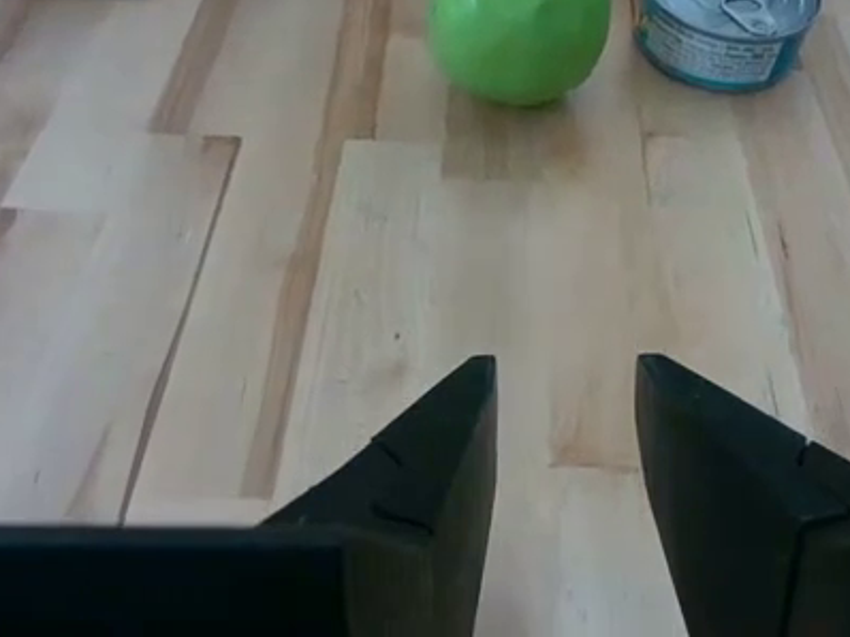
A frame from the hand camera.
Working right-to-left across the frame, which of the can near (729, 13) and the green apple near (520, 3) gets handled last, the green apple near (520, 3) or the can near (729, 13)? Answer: the green apple
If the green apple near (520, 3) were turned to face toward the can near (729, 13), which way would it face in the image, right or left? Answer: right
